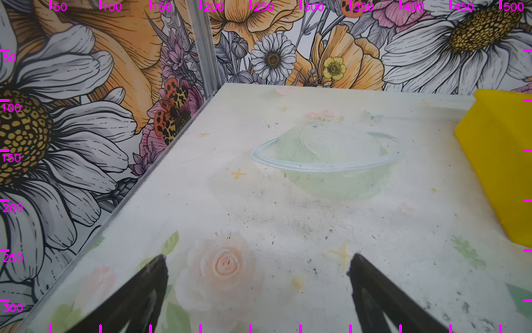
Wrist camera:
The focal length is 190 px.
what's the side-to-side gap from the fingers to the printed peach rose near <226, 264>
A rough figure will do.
It comes to 4 cm to the left.

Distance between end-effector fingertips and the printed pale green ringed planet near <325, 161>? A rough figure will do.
The printed pale green ringed planet near <325, 161> is 27 cm away.

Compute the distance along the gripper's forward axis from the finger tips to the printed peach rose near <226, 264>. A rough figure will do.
9 cm along the approach axis.

